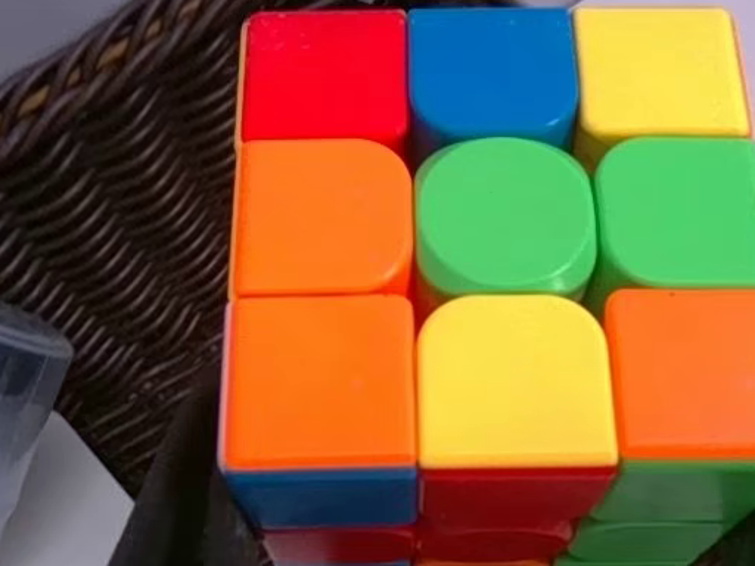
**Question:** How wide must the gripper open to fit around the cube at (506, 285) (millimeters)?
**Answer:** 19 mm

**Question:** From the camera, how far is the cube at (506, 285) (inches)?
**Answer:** 3.9 in

